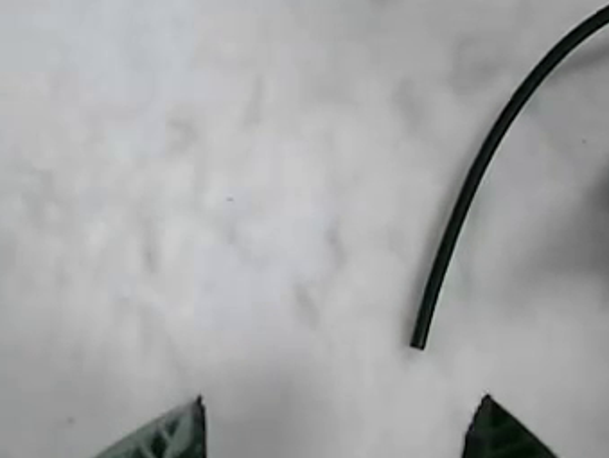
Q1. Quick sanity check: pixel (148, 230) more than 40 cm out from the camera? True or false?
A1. False

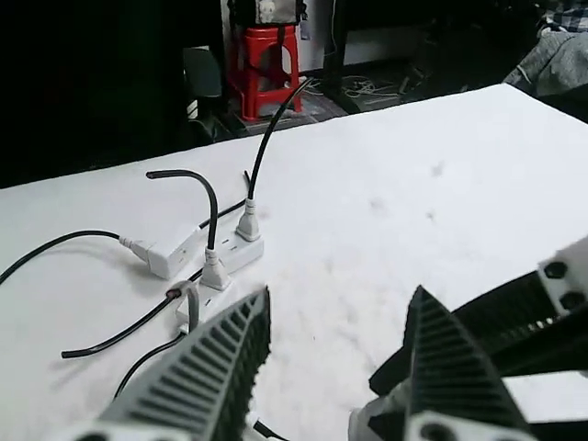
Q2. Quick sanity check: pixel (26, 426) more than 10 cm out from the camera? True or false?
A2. True

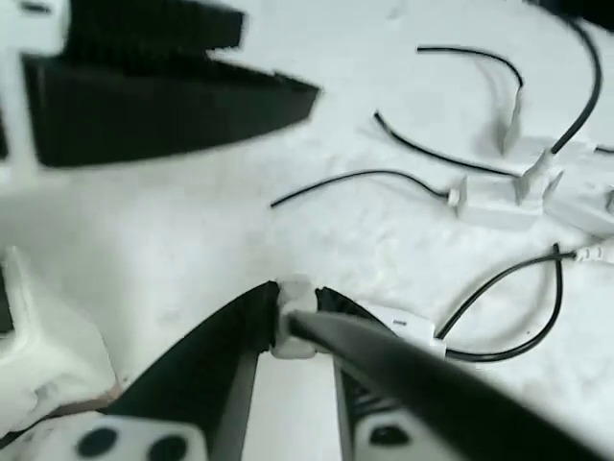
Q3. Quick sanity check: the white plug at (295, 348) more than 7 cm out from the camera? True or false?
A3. True

